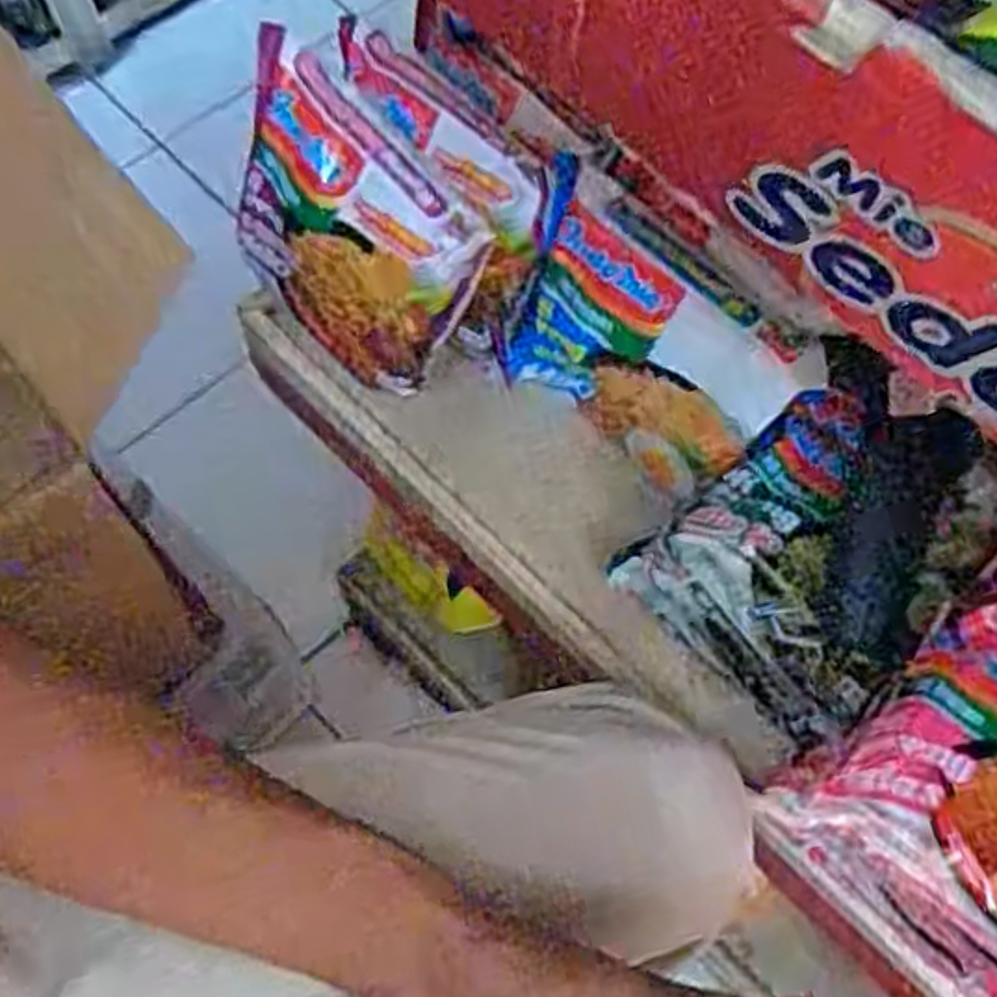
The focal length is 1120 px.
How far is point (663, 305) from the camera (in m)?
0.546
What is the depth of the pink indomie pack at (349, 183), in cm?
57.7
